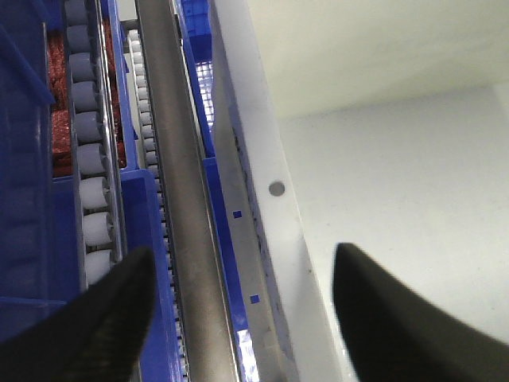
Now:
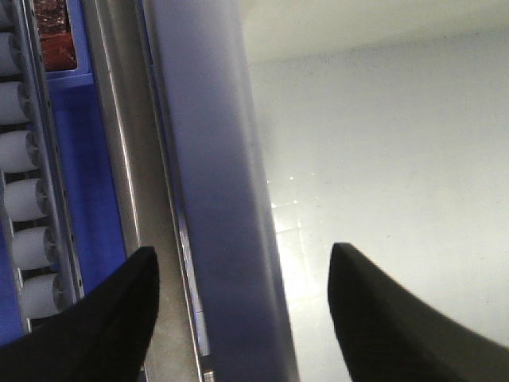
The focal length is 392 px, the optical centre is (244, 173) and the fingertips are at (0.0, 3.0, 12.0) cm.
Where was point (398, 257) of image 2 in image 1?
[402, 267]
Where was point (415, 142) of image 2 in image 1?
[402, 173]
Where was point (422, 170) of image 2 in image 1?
[411, 195]
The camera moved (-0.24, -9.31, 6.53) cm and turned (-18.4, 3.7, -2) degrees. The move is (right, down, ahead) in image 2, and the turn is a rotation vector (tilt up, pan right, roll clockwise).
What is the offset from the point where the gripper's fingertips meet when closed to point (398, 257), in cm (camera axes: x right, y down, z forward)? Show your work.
Match in image 1: (402, 267)
Lens distortion: small
Corrected for the turn = (402, 267) rotated by (18.4, -3.7, 2) degrees = (368, 143)
Shift in y = 143 − 257 = -114 px
Pixels from centre = 143 − 173 = -30 px
Depth = (focal length × move down − pixels from centre × move ahead) ÷ shift = (392 × (-9.31) − (-30) × 6.53) ÷ (-114) = (-3649.52 − (-195.9)) ÷ (-114) = -3453.62 ÷ (-114) = 30.3 cm
Right of the camera = (x − centre x) × depth ÷ focal length = (398 − 244) × 30.3 ÷ 392 = 11.9 cm
Down from the camera = (y − centre y) × depth ÷ focal length = (257 − 173) × 30.3 ÷ 392 = 6.5 cm
Offset = (right, down, depth) − fingertips = (11.9, 6.5, 30.3) − (0.0, 3.0, 12.0) = (11.9, 3.5, 18.3) cm
Between the fingers? no
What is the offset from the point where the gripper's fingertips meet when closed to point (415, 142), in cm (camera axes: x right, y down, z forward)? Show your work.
Match in image 1: (402, 173)
Lens distortion: small
Corrected for the turn = (402, 173) rotated by (18.4, -3.7, 2) degrees = (382, 50)
Shift in y = 50 − 142 = -92 px
Pixels from centre = 50 − 173 = -123 px
Depth = (focal length × move down − pixels from centre × move ahead) ÷ shift = (392 × (-9.31) − (-123) × 6.53) ÷ (-92) = (-3649.52 − (-803.19)) ÷ (-92) = -2846.33 ÷ (-92) = 30.9 cm
Right of the camera = (x − centre x) × depth ÷ focal length = (415 − 244) × 30.9 ÷ 392 = 13.5 cm
Down from the camera = (y − centre y) × depth ÷ focal length = (142 − 173) × 30.9 ÷ 392 = -2.4 cm
Offset = (right, down, depth) − fingertips = (13.5, -2.4, 30.9) − (0.0, 3.0, 12.0) = (13.5, -5.4, 18.9) cm
Between the fingers? no
